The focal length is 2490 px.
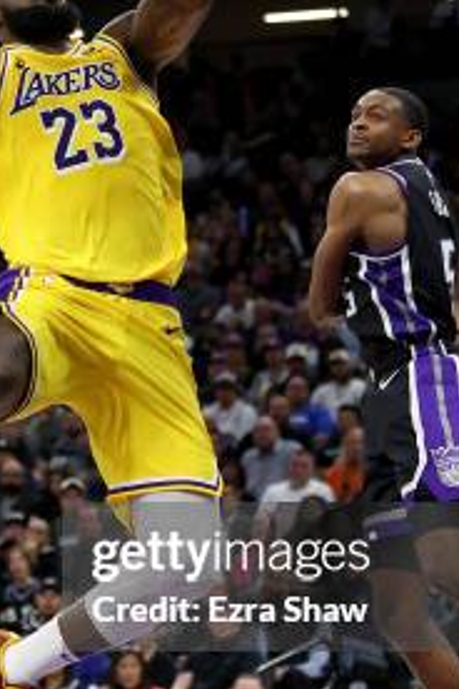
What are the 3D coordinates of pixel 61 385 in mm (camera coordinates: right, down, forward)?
(-446, 109, 6587)

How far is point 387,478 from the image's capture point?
23.6 feet

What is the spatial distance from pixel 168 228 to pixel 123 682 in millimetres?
7105

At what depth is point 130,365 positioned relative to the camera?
6.64 metres

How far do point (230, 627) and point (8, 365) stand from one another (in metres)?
7.79

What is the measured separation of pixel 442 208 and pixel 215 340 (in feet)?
41.9

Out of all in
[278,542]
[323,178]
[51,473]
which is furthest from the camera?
[323,178]

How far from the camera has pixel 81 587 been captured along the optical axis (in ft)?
48.6

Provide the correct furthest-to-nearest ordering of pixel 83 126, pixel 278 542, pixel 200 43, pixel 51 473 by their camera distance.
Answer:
1. pixel 200 43
2. pixel 51 473
3. pixel 278 542
4. pixel 83 126

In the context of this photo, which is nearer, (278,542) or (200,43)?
(278,542)

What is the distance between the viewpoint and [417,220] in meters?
7.08

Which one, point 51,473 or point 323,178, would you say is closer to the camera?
point 51,473

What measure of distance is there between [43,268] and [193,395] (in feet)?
1.77

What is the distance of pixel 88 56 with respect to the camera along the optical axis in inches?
273

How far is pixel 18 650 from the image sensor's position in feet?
22.0

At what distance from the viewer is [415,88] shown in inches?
973

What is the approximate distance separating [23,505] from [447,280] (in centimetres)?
1063

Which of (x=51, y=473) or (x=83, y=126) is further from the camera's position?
(x=51, y=473)

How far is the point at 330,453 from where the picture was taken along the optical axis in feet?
55.3

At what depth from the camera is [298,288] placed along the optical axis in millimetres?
20715

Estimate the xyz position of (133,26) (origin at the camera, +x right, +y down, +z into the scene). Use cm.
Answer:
(-27, -89, 692)

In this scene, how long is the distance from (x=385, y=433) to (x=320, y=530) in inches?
294

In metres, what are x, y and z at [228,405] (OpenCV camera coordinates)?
(-0.01, 0.44, 18.06)
